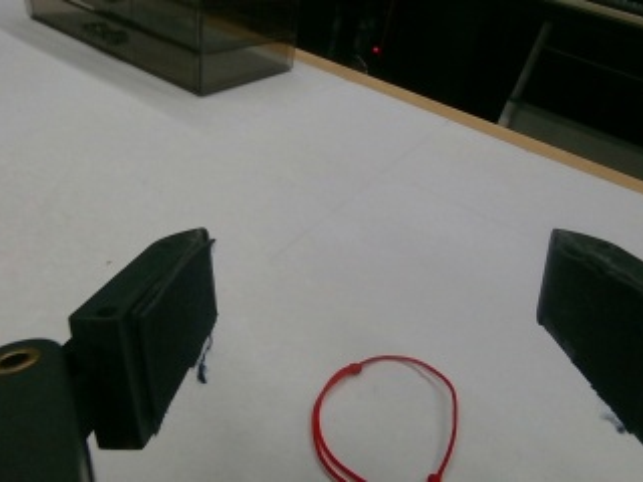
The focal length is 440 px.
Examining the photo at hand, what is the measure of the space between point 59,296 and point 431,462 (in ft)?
0.532

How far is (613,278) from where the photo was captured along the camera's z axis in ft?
0.244

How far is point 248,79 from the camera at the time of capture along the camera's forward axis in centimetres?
40.5

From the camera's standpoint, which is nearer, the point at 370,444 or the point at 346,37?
the point at 370,444

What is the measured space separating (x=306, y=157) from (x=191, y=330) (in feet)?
0.794

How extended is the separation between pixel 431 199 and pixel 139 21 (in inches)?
11.13

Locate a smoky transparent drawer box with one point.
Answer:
(163, 31)

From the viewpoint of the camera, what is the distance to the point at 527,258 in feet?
0.861

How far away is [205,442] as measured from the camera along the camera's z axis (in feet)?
0.486

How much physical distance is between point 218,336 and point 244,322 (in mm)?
13

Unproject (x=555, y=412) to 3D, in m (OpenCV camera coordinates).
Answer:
(0.099, 0.072, 0.178)

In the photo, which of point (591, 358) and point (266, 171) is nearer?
point (591, 358)

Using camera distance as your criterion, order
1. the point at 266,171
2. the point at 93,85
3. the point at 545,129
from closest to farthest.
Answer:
the point at 266,171 → the point at 93,85 → the point at 545,129

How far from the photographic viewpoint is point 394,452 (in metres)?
0.155

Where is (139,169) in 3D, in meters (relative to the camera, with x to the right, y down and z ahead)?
(-0.110, -0.043, 0.269)

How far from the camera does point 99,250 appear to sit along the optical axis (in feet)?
0.693

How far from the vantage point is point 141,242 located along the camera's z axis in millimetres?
221

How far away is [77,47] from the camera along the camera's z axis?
0.408m
